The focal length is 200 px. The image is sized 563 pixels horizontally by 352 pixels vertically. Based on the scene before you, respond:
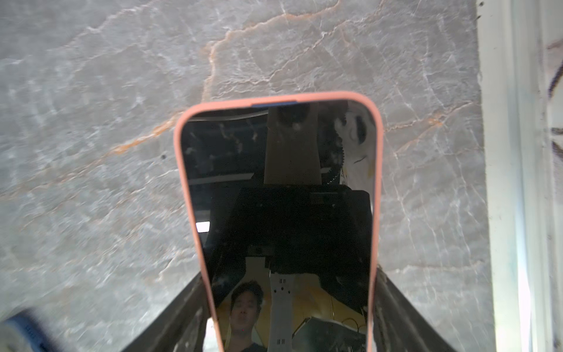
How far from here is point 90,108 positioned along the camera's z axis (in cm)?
15.0

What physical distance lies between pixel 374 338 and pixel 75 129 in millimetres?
231

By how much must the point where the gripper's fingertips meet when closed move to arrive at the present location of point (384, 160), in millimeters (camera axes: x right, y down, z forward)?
(69, -56, 49)

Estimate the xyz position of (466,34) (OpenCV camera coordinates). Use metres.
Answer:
(0.124, -0.088, 0.138)

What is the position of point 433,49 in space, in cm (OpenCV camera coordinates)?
(10.1, -7.9, 13.9)

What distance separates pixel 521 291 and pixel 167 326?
0.233 metres

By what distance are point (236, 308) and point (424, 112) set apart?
0.160 meters

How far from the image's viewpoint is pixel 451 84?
140mm

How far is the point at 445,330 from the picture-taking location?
0.477ft

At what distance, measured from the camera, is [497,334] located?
5.68 inches

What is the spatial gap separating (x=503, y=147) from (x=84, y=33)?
1.056ft

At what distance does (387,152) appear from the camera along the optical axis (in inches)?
5.62

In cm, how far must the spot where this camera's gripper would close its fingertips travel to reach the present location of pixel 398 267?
9.7

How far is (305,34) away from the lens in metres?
0.142

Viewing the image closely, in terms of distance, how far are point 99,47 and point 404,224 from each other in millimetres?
257

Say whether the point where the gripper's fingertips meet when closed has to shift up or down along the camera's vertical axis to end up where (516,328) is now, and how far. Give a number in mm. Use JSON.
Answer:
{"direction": "down", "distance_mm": 62}

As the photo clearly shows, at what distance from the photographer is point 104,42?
14.8 centimetres

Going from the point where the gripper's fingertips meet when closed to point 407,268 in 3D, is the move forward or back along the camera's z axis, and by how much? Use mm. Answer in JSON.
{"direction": "forward", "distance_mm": 50}

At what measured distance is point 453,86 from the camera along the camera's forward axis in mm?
140

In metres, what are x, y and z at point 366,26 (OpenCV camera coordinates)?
(0.054, -0.094, 0.141)

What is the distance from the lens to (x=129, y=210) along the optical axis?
0.151 m

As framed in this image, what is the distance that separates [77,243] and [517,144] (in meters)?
0.344
